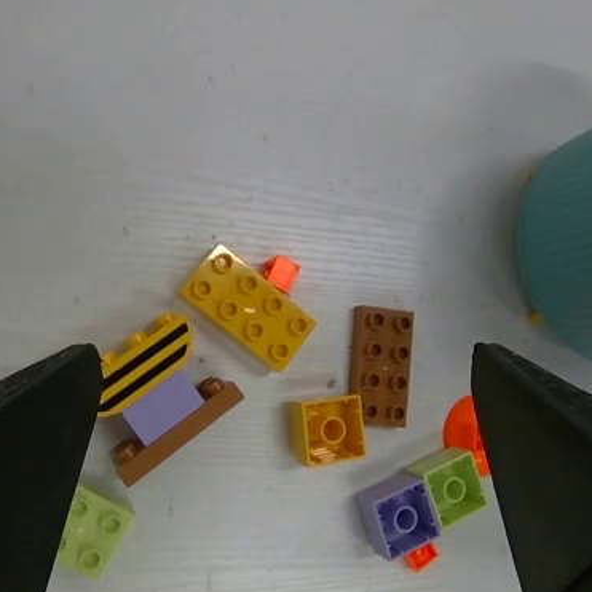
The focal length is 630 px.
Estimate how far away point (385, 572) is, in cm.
33.2
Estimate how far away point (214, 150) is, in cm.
32.5
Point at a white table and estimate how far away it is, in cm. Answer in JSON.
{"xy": [112, 90], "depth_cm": 31.0}
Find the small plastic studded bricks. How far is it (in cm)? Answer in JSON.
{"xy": [248, 308], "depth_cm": 30.3}
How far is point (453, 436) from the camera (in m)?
0.35
